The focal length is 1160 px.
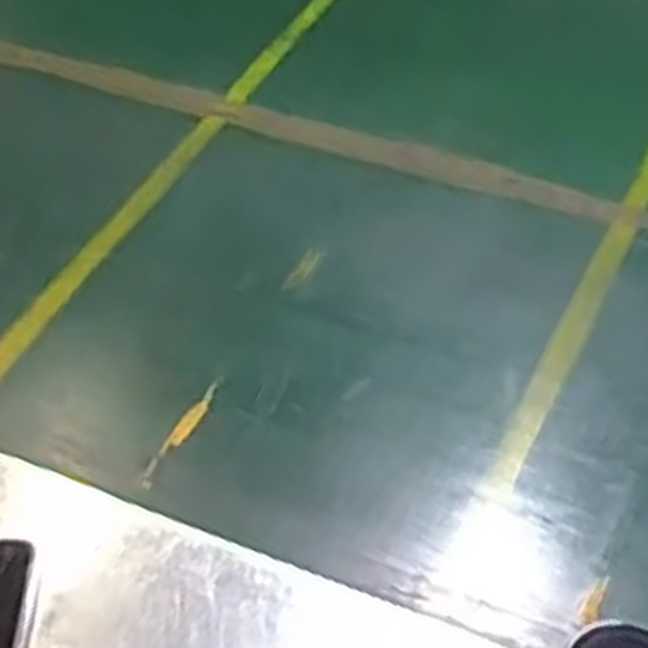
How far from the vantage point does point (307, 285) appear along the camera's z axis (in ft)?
2.691

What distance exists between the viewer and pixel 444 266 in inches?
32.62

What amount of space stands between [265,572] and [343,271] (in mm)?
257

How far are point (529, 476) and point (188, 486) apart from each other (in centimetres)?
20.8

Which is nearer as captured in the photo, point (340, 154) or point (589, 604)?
point (589, 604)

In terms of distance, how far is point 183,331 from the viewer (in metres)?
0.791

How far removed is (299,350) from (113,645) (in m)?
0.237

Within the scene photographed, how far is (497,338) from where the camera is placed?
78.0 cm

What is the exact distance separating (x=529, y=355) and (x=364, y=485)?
0.481ft

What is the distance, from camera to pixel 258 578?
0.640 meters

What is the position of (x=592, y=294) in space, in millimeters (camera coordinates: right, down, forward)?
(188, -21, 799)

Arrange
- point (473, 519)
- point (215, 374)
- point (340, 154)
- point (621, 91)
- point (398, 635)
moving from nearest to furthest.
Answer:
point (398, 635) < point (473, 519) < point (215, 374) < point (340, 154) < point (621, 91)

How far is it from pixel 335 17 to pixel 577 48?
238 mm

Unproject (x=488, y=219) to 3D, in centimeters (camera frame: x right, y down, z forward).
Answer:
(12.3, -7.9, 85.9)

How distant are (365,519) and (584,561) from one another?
0.430 feet

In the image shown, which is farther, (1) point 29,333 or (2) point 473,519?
(1) point 29,333

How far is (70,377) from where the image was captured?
776 mm

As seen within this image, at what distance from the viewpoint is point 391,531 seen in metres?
0.694

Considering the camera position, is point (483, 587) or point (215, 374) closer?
point (483, 587)

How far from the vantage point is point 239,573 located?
641mm

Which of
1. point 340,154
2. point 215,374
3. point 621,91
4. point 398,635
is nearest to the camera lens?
point 398,635

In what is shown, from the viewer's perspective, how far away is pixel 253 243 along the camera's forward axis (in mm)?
845

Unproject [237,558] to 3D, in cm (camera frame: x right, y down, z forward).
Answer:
(-4.6, 12.8, 64.4)
